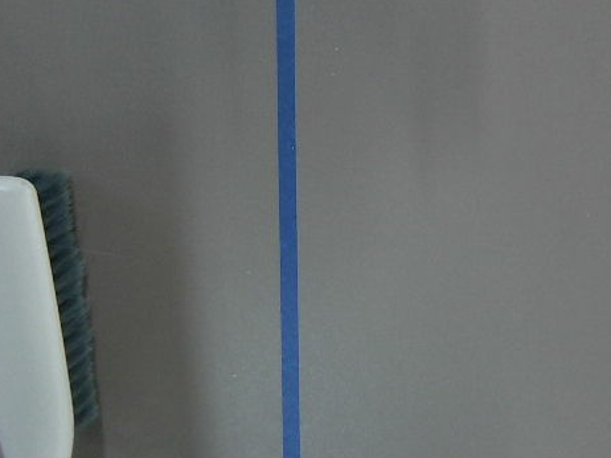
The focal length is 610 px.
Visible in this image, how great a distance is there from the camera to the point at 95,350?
0.35 metres

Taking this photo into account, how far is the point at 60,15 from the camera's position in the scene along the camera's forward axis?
32.9 cm

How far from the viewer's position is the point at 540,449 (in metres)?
0.36

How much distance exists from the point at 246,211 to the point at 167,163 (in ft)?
0.17

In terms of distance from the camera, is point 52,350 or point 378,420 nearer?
point 52,350

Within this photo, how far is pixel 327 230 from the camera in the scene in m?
0.34

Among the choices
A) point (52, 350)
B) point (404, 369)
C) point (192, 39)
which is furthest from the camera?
point (404, 369)

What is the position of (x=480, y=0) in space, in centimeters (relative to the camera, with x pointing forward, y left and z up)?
(33.1, -9.6, 12.5)

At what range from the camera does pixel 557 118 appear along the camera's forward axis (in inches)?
13.32

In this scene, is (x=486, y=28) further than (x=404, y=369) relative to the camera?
No

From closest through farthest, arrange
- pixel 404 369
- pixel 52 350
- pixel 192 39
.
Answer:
pixel 52 350 < pixel 192 39 < pixel 404 369

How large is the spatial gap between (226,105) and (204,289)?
103 mm

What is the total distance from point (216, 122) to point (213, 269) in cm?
8.2

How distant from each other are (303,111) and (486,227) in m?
0.12

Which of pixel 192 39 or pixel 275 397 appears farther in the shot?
pixel 275 397

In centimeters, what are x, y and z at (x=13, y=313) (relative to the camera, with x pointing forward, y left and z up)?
(29.8, 14.0, -4.0)

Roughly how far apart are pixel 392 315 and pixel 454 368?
4.9 cm

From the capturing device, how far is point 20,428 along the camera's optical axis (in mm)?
303

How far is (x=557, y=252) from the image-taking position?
13.66 inches

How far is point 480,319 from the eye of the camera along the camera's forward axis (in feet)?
1.15

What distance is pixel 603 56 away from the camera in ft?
1.10

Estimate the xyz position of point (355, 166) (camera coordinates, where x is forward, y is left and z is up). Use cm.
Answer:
(34.0, -2.8, 3.5)

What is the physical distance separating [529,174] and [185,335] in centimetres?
21.5
